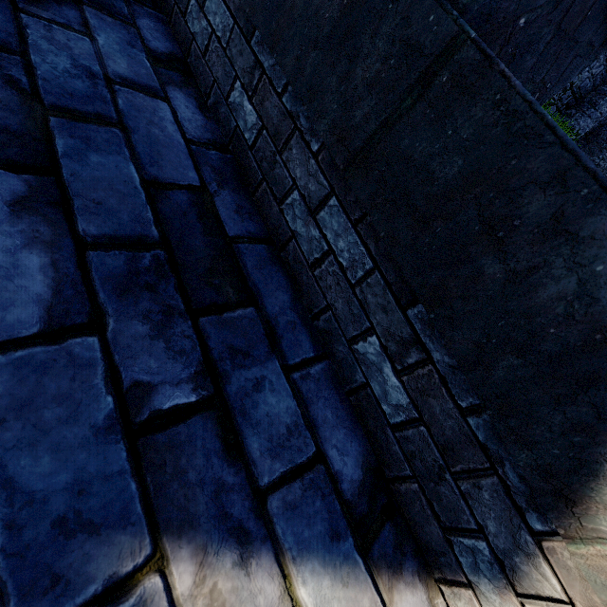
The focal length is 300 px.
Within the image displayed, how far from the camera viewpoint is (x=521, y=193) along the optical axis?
80 cm

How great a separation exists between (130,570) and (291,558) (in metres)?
0.44

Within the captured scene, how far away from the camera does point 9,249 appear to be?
0.88 metres

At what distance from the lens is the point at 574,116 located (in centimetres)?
1880

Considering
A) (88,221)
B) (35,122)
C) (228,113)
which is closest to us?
(88,221)

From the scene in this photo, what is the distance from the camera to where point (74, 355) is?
83 centimetres

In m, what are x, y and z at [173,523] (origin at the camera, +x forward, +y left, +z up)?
(0.80, 0.34, -0.58)

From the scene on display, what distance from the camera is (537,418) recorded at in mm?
842

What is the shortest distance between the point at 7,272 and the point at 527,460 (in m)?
1.57

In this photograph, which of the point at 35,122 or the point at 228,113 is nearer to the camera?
the point at 35,122

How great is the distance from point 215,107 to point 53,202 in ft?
3.79

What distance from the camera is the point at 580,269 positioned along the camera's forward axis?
74 cm

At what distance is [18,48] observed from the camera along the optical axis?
1266 mm

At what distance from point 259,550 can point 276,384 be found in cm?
49

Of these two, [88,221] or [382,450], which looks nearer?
[88,221]

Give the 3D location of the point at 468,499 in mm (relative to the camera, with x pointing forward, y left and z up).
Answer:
(1020, -553, -658)

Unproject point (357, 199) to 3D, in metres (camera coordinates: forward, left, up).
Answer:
(1.18, -0.21, 0.40)

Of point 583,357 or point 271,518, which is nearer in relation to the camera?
point 583,357

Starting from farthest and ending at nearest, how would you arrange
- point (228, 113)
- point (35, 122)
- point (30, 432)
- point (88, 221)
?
point (228, 113) > point (35, 122) > point (88, 221) > point (30, 432)

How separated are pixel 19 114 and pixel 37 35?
1.72ft

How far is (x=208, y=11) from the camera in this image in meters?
1.72

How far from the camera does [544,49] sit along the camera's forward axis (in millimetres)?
1421

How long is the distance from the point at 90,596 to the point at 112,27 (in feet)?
8.00
